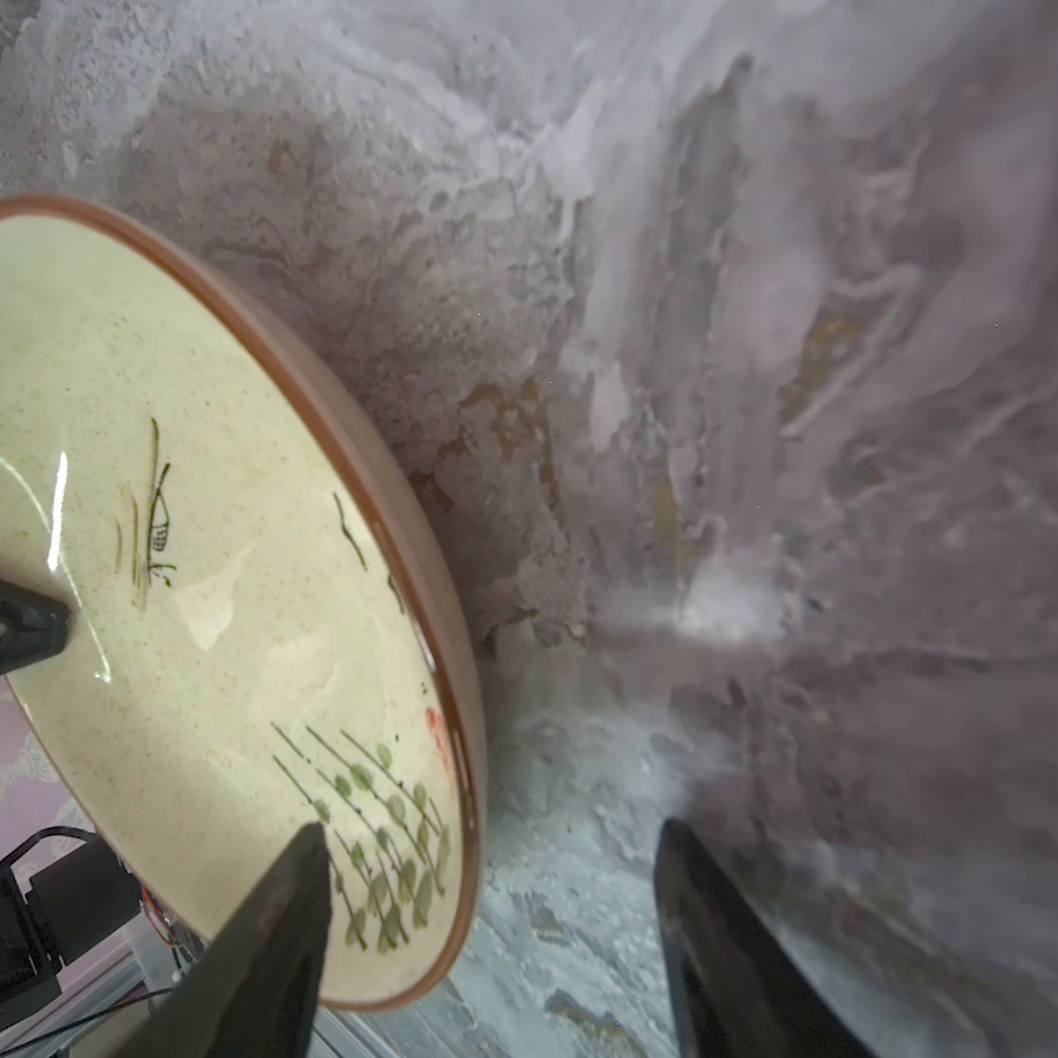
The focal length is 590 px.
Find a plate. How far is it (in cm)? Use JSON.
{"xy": [168, 475], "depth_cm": 15.1}
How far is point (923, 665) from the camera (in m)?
0.068
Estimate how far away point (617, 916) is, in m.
0.115
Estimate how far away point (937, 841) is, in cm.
7.2
